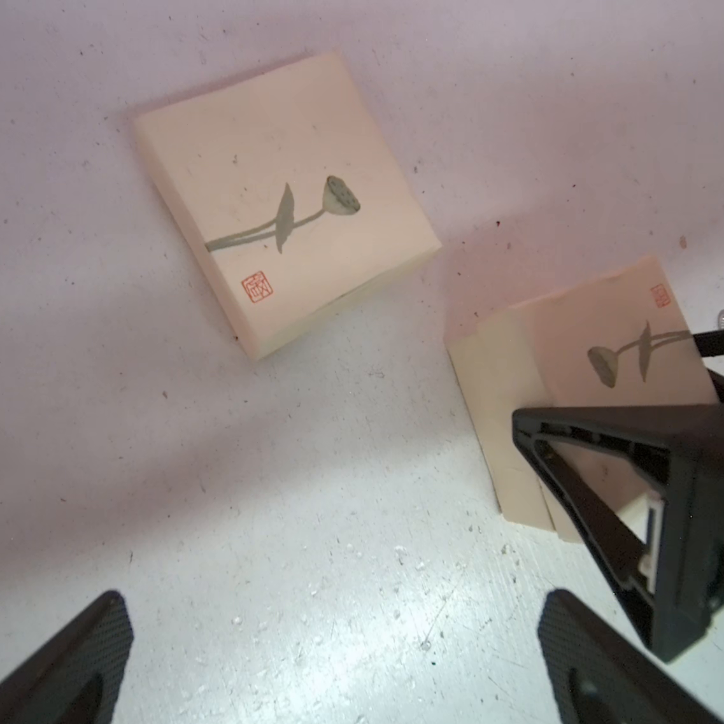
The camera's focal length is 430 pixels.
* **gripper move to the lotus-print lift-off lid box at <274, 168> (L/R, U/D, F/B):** 1 in left, 3 in up, 4 in forward.
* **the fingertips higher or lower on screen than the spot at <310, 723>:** Higher.
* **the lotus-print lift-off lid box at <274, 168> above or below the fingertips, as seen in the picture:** Above.
